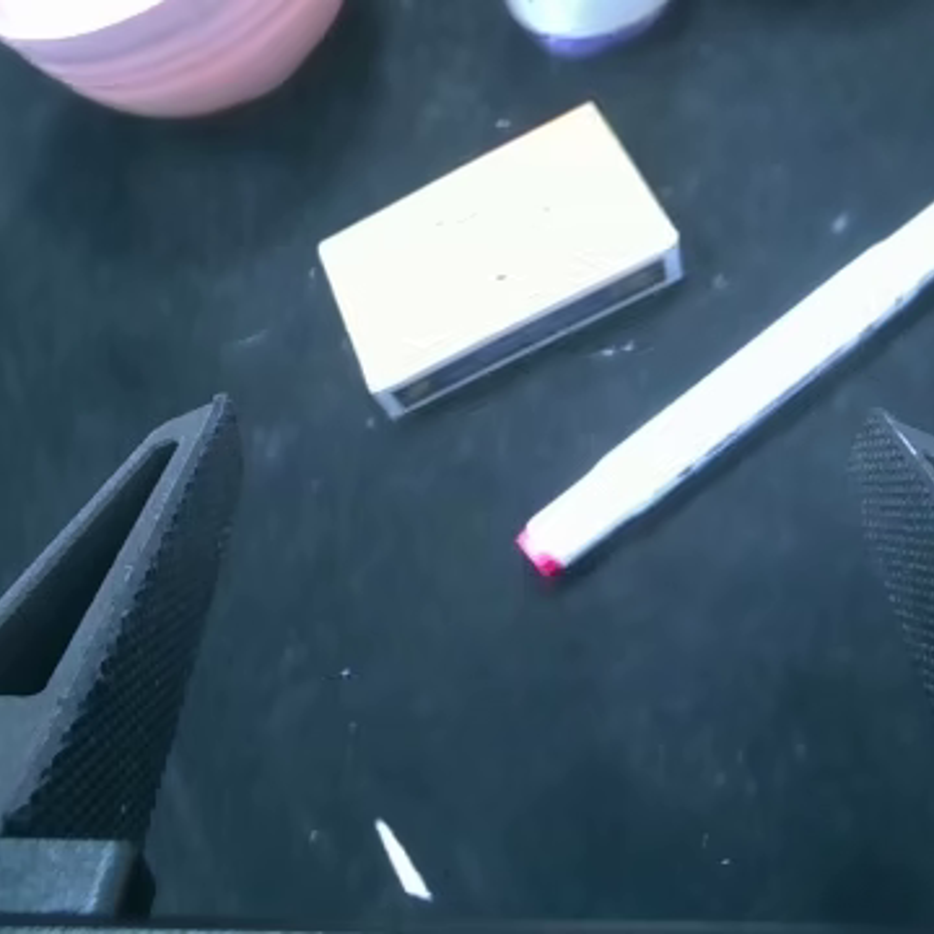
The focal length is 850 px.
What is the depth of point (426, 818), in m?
0.209
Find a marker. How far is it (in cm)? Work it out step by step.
Location: (854, 302)
Endpoints: (742, 350), (782, 401)
Apparent span = √((782 − 742)² + (401 − 350)²) = 65 px
Real span ≈ 1.6 cm
Distance from the camera = focal length × real span ÷ apparent span = 850 × 1.6 ÷ 65 = 20.9 cm
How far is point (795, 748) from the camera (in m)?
0.191
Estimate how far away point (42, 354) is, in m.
0.310
